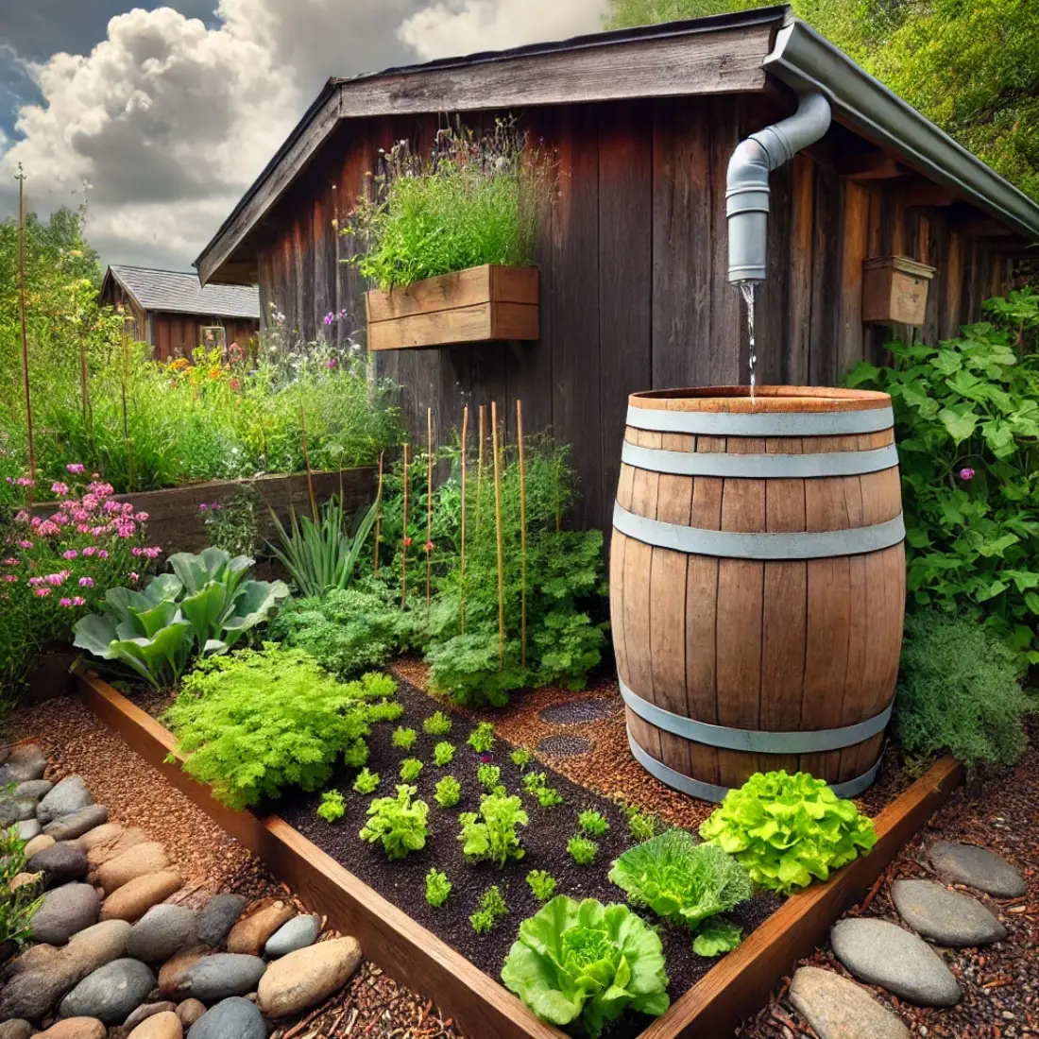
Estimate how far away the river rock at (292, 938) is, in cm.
203.7
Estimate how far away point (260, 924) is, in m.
2.094
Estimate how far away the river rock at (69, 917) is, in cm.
219.3
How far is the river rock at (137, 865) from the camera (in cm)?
240.6
